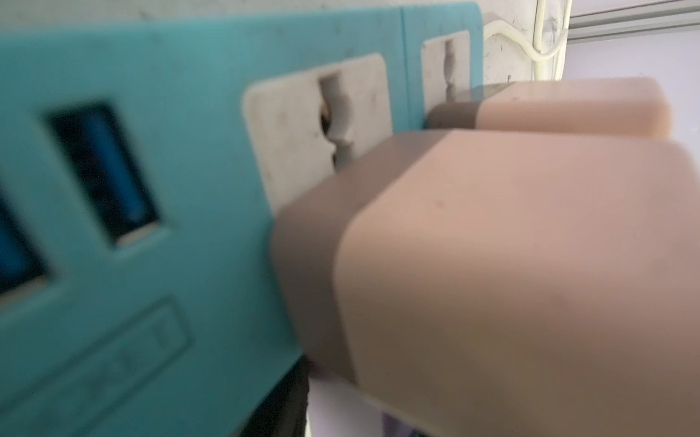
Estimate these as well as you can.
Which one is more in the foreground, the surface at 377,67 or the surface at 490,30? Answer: The surface at 377,67 is closer to the camera.
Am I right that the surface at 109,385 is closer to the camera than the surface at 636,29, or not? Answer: yes
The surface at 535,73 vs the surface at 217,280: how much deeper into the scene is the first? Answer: My estimate is 0.276 metres.
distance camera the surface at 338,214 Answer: Estimated at 0.039 metres.
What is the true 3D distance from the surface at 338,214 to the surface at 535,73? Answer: Just about 0.374 metres.
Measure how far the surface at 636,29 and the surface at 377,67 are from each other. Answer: Estimated: 0.653 metres.
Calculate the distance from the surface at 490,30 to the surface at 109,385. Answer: About 0.233 metres.
